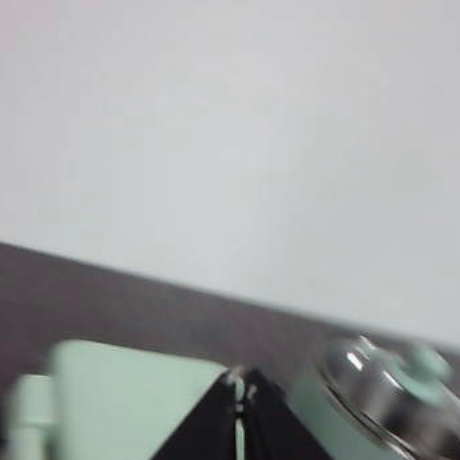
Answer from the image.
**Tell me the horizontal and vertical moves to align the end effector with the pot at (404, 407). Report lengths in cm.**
right by 13.2 centimetres, down by 22.4 centimetres

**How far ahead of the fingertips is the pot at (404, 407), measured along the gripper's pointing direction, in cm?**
31.0 centimetres

